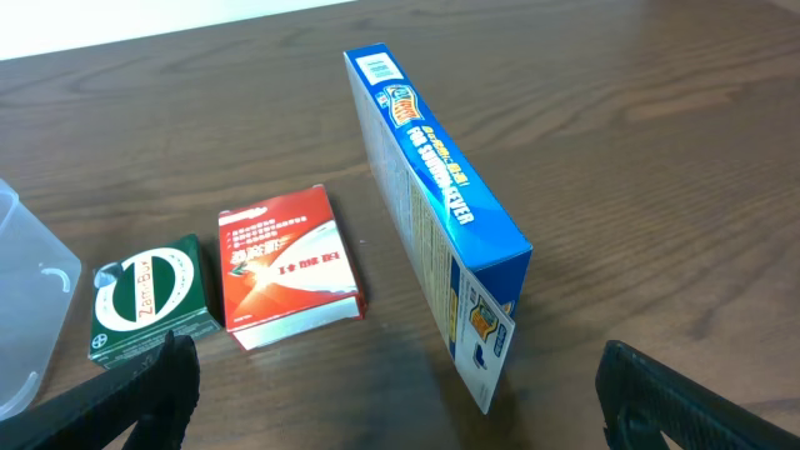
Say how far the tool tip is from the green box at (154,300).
18.9 cm
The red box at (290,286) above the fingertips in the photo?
yes
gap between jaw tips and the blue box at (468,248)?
6.1 cm
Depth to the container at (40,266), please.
24.0 cm
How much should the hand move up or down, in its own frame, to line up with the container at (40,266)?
down by 5.2 cm
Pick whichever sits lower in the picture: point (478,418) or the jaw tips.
point (478,418)
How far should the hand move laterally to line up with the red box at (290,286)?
left by 5.9 cm
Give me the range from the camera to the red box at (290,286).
22.3 cm
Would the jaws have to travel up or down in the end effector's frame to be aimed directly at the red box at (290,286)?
down
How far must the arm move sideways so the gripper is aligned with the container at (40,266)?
left by 21.3 cm
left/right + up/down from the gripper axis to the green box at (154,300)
left by 13.7 cm / down by 6.2 cm
